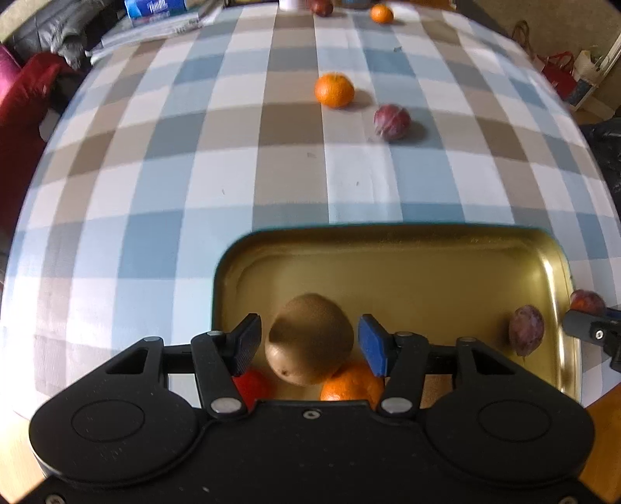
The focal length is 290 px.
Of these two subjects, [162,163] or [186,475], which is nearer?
[186,475]

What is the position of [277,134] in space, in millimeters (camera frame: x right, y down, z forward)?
(-35, -117, 268)

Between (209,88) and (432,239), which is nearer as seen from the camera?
(432,239)

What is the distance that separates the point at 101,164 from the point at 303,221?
0.827 ft

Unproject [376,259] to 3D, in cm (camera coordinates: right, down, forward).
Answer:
(5.0, 0.5, 22.4)

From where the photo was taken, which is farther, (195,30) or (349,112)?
(195,30)

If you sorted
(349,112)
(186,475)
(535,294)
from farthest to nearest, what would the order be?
(349,112), (535,294), (186,475)

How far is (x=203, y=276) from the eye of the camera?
22.0 centimetres

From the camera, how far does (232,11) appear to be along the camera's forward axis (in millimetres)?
379

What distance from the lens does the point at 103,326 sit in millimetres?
203

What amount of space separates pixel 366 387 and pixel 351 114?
10.09 inches

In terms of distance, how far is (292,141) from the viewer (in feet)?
0.870

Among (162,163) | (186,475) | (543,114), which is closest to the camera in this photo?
(186,475)

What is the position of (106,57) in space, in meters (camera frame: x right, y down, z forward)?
(-0.399, -0.378, 0.352)

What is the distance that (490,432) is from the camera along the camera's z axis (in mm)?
44

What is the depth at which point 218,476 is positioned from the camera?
3.9 cm

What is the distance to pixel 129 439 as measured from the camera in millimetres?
42

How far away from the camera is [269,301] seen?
212mm

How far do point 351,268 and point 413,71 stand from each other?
11.32 inches

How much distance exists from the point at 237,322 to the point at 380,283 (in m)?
0.112

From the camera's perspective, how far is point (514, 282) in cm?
22.0

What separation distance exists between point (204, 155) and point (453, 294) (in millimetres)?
261

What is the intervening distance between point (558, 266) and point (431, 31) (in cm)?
42.7
